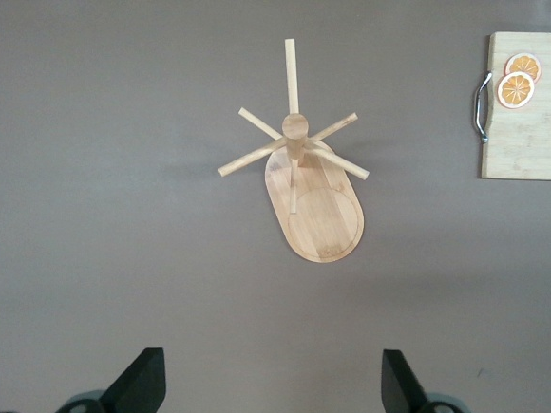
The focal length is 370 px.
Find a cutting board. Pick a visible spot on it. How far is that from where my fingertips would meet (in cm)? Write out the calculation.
Where the fingertips would meet: at (273, 371), depth ≈ 16.4 cm
Cutting board: at (526, 146), depth ≈ 61.5 cm
Forward = object depth − fingertip depth = 61.5 − 16.4 = 45.1 cm
Right of the fingertips ≈ 39.8 cm
Down from the fingertips ≈ -20.6 cm
Distance = √(forward² + right² + down²) = √(45.1² + 39.8² + (-20.6)²) = 63.6 cm
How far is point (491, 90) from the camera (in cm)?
60.9
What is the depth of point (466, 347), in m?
0.661
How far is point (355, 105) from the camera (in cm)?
62.3
